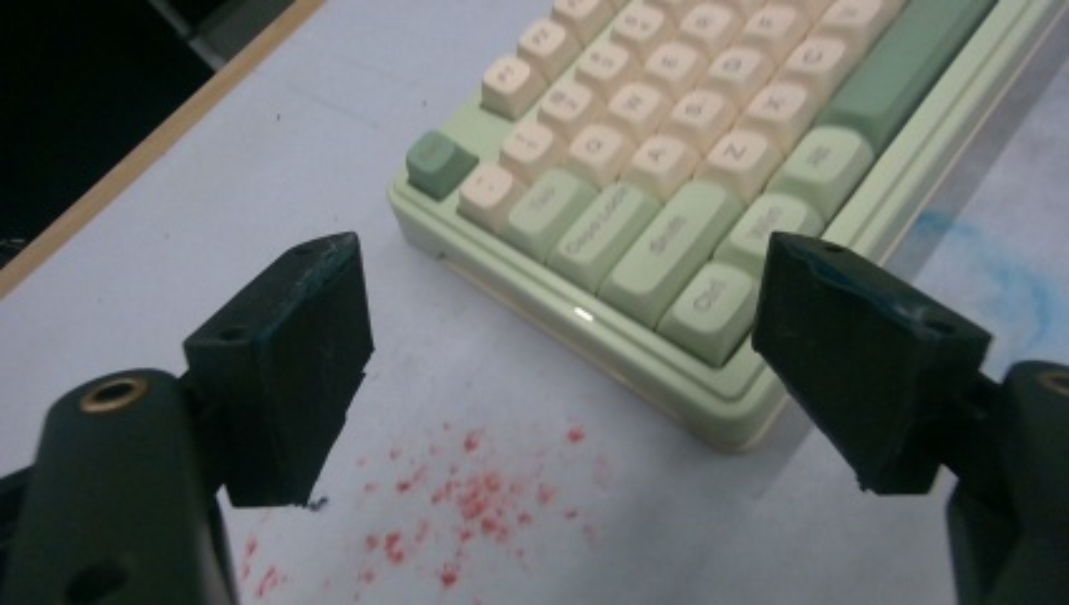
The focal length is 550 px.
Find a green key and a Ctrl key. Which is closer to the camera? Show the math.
Green key: at (439, 162), depth: about 17.5 cm
Ctrl key: at (707, 321), depth: about 12.4 cm
Depths: 12.4 < 17.5
Closer to the camera: Ctrl key
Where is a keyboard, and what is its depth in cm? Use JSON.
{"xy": [681, 127], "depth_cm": 15.5}
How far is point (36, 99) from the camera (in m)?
1.264
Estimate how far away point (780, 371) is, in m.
0.096
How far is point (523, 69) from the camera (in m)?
0.183
